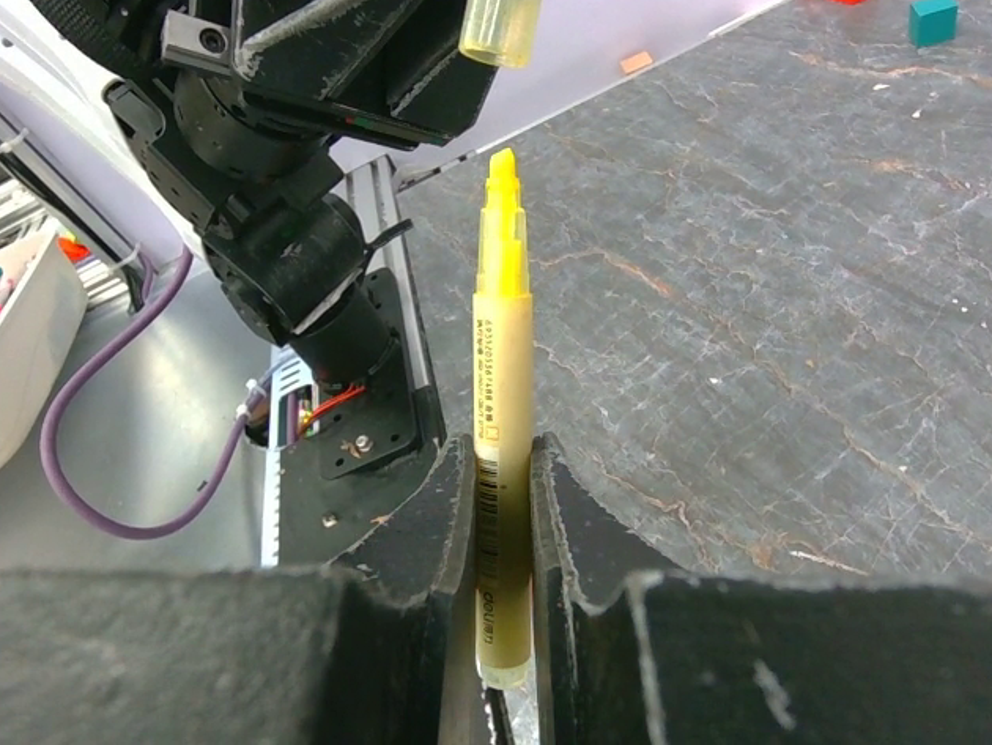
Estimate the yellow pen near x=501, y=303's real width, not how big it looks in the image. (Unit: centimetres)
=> About 1.1 cm across.
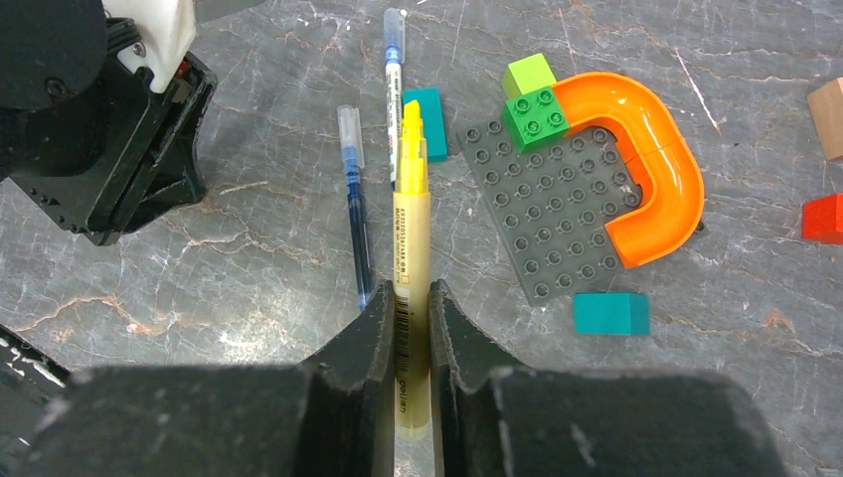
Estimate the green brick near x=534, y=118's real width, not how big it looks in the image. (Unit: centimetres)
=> About 3.5 cm across.
